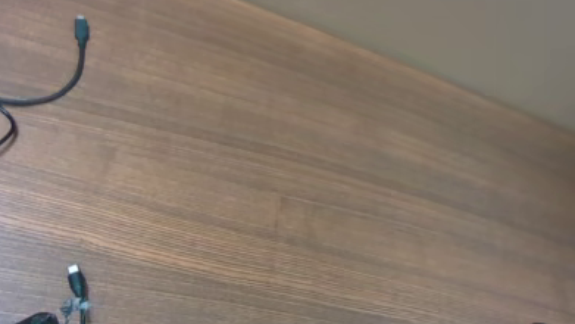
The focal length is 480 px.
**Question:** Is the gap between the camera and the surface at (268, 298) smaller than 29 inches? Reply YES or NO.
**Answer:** YES.

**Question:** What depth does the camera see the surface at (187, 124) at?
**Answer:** 19.2 inches.

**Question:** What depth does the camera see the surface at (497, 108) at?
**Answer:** 28.8 inches.

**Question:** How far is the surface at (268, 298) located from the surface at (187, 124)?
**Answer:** 7.5 inches.

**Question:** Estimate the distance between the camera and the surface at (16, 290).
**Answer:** 13.6 inches.

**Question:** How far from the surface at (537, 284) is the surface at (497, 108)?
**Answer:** 11.4 inches.

